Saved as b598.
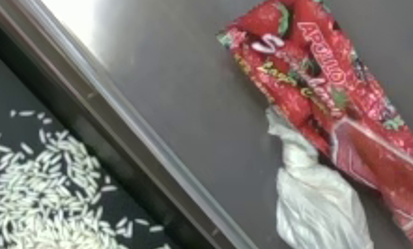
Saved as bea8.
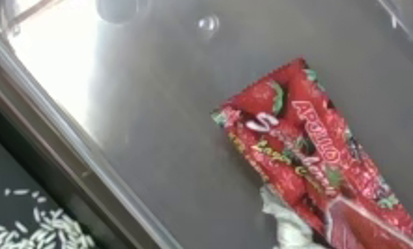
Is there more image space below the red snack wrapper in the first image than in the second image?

Yes.

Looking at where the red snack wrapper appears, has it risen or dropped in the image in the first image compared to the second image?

Risen.

